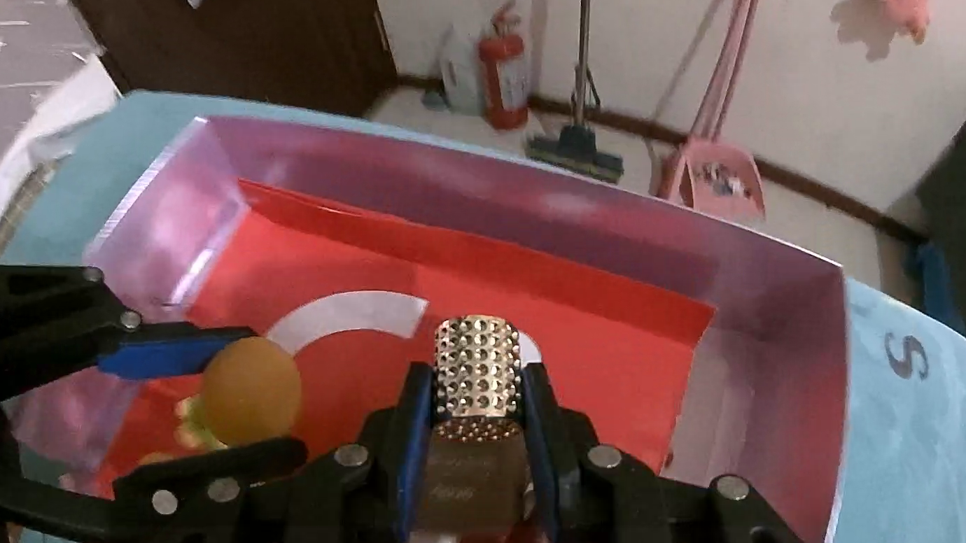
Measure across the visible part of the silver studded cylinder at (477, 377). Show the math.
Physical size ≈ 2.2 cm
Endpoints: (436, 377), (519, 378)
Size in pixels = √((519 - 436)² + (378 - 377)²) = 83 px
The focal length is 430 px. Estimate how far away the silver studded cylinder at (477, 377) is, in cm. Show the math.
Distance = focal length × physical size / size in pixels = 430 × 2.2 / 83 = 11.4 cm
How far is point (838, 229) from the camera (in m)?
0.97
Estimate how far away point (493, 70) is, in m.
1.10
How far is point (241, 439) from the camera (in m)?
0.11
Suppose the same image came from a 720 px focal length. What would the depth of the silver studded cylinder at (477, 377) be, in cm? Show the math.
Distance = focal length × physical size / size in pixels = 720 × 2.2 / 83 = 19.1 cm
